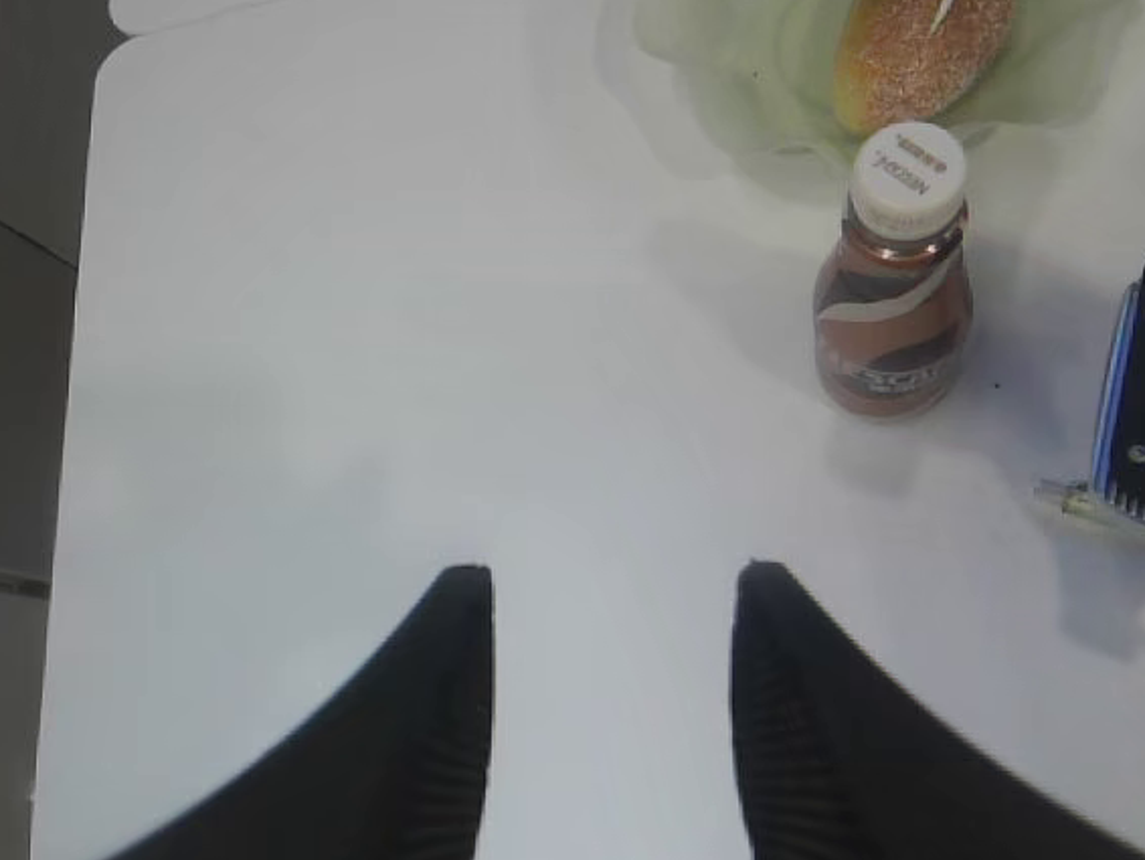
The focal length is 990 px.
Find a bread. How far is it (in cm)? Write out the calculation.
Pixel: (929, 21)
Edge pixels: (853, 8), (998, 52)
Apparent size = sqrt((998 - 853)^2 + (52 - 8)^2) = 152 px
Actual size: about 6.5 cm
Distance = focal length * actual size / apparent size = 990 * 6.5 / 152 = 42.3 cm
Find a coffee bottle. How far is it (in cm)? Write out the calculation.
Pixel: (895, 300)
Edge pixels: (820, 273), (964, 267)
Apparent size = sqrt((964 - 820)^2 + (273 - 267)^2) = 144 px
Actual size: about 4.7 cm
Distance = focal length * actual size / apparent size = 990 * 4.7 / 144 = 32.3 cm
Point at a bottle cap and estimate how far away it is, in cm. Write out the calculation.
Pixel: (911, 168)
Edge pixels: (908, 124), (908, 239)
Apparent size = 239 - 124 = 115 px
Actual size: about 3.3 cm
Distance = focal length * actual size / apparent size = 990 * 3.3 / 115 = 28.4 cm
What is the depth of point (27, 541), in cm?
107.3
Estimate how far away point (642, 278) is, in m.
0.478
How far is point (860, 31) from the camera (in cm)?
43.6
